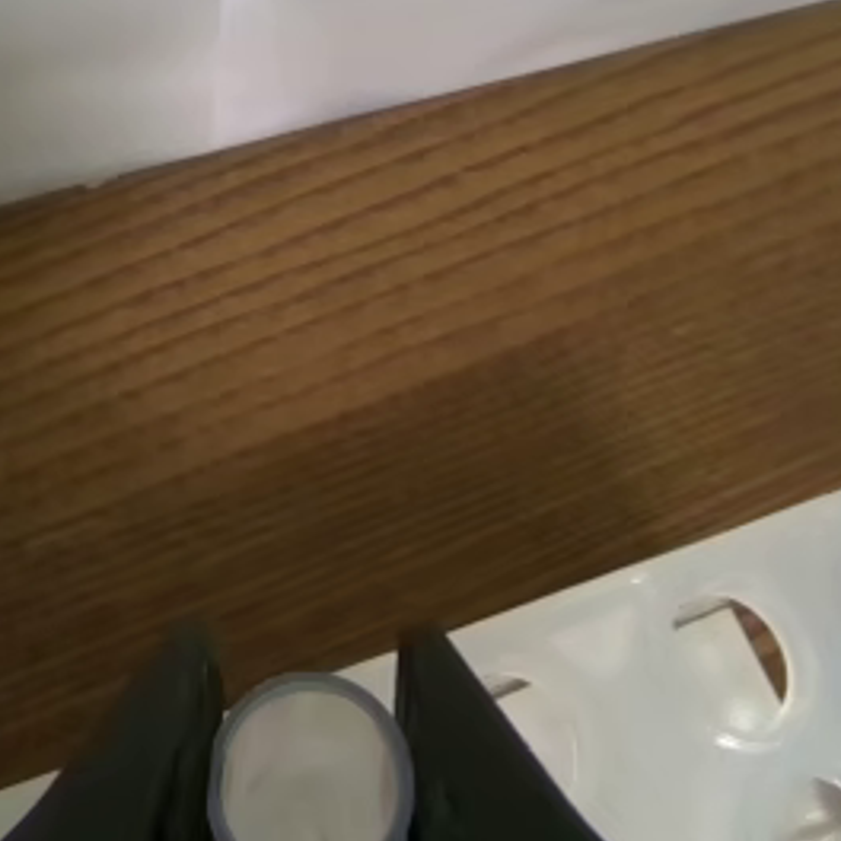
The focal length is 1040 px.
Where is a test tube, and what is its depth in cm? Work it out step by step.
Location: (310, 775)
Edges: (211, 774), (409, 774)
Size in pixels = 409 - 211 = 198 px
True size ~ 1.4 cm
Depth = focal length * true size / size in pixels = 1040 * 1.4 / 198 = 7.4 cm
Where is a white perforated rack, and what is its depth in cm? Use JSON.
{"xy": [699, 766], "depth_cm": 12.4}
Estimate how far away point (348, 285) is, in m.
0.255
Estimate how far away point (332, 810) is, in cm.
7.1
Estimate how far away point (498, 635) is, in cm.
12.7
